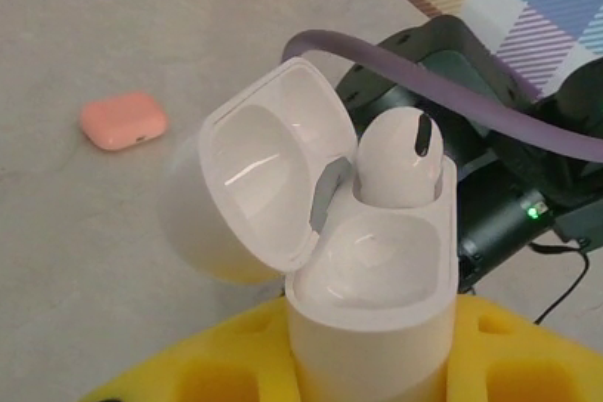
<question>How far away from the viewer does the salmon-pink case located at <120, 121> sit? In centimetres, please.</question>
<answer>roughly 42.8 centimetres</answer>
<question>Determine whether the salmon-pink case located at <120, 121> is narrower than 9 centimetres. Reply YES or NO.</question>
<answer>YES</answer>
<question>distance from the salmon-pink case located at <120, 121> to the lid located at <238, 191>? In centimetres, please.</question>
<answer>roughly 39.5 centimetres</answer>
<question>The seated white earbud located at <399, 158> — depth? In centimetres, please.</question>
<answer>roughly 9.1 centimetres</answer>
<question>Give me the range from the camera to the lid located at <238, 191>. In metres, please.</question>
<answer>roughly 0.071 metres</answer>
